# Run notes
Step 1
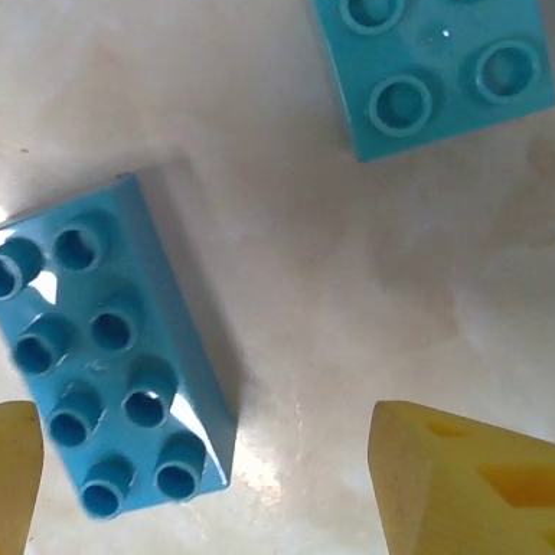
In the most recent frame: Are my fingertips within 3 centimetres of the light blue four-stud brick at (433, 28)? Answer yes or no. No.
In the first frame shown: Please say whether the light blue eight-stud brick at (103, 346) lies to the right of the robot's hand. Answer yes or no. No.
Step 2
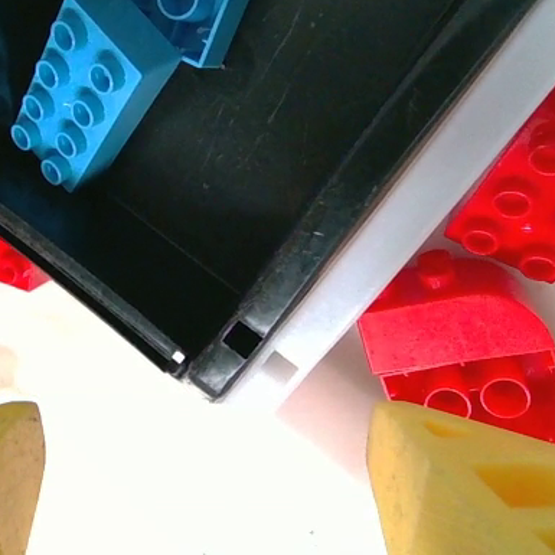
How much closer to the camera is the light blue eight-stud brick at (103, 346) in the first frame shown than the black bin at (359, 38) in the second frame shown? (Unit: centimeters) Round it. 7
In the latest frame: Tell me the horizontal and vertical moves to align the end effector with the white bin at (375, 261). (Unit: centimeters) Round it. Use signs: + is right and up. 3, 2
